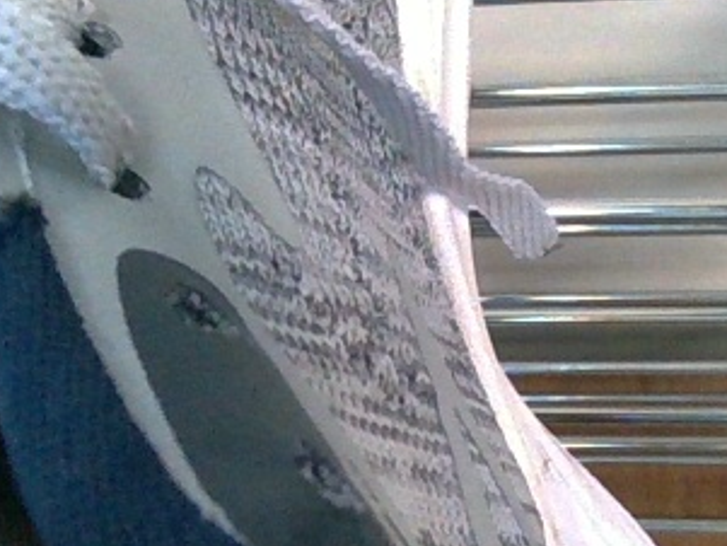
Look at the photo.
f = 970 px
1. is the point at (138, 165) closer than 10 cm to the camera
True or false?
True.
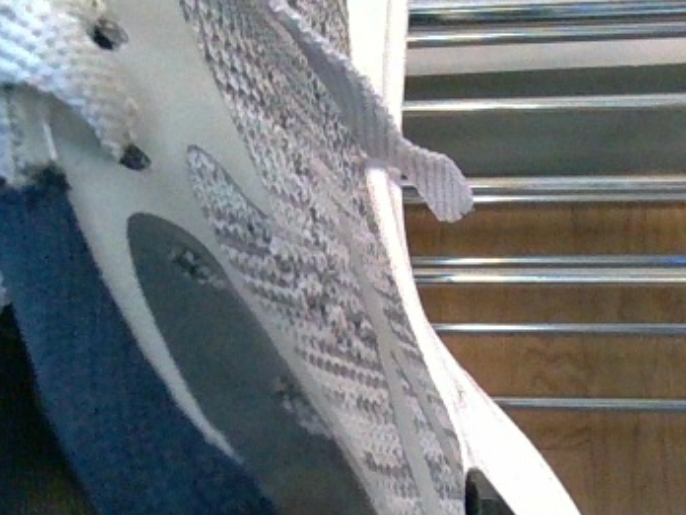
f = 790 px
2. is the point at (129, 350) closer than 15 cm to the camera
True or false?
True.
